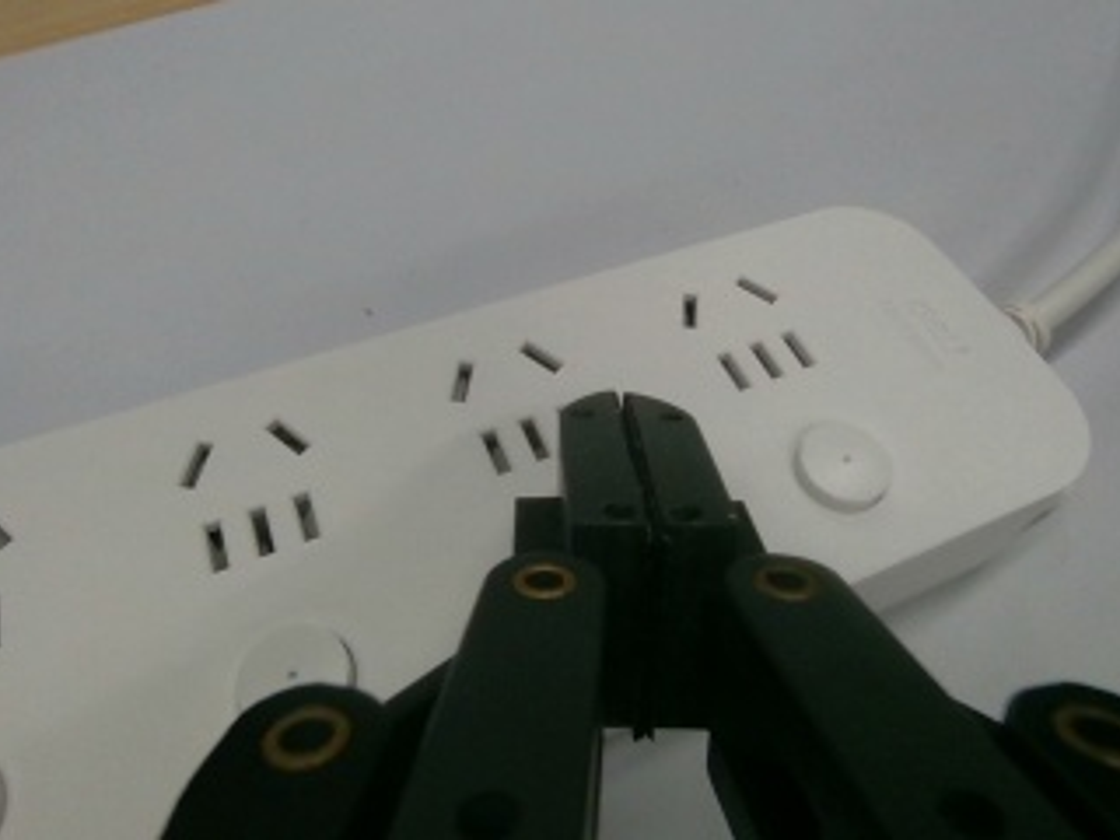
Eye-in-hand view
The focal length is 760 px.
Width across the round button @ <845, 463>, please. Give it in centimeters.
I'd put it at 1.4 cm.

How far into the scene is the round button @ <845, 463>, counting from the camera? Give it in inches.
I'd say 4.6 in.

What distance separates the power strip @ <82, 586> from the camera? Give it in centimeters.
About 10.3 cm from the camera.

